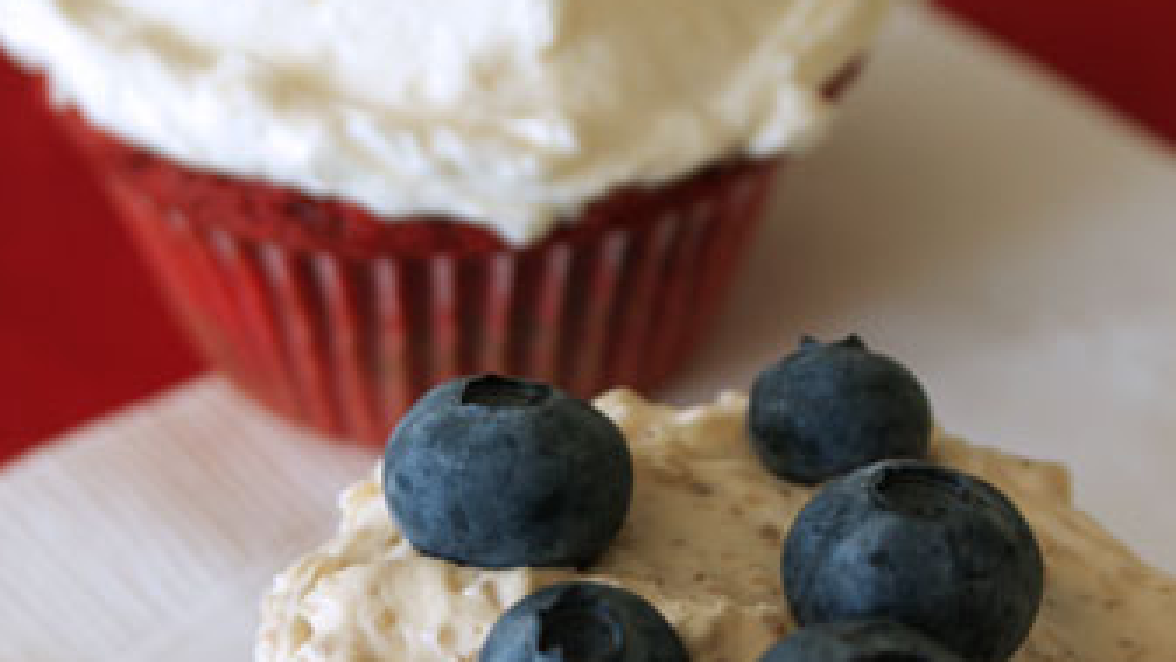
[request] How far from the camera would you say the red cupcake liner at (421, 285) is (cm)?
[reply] 31.6
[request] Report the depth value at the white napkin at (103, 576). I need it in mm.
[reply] 315
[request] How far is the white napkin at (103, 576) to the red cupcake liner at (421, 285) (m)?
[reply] 0.038
